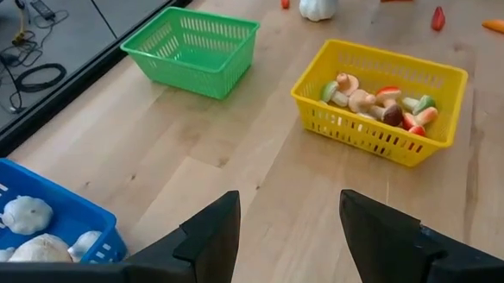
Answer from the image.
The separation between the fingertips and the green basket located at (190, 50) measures 39.3 cm.
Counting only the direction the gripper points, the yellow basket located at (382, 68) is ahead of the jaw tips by 24.1 cm.
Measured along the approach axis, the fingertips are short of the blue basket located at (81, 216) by 12.1 cm.
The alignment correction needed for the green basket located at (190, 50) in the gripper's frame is 12.4 cm to the left and 6.5 cm up.
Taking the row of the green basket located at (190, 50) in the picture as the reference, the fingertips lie below it.
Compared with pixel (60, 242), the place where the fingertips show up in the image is higher.
